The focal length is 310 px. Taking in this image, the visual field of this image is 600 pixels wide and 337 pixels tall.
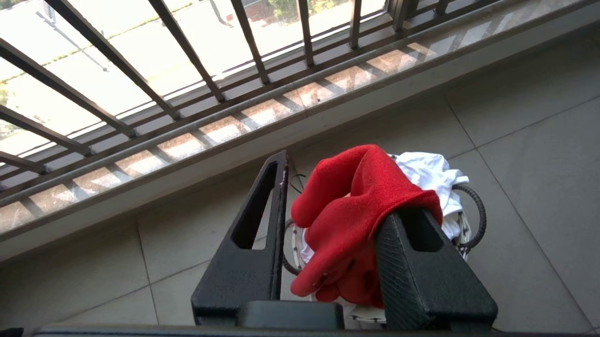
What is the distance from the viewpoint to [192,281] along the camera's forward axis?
106.0cm

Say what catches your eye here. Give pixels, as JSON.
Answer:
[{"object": "laundry basket", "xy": [474, 215]}, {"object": "garment", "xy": [356, 206]}]

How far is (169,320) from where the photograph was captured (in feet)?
3.411

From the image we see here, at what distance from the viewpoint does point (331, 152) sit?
109.8 cm
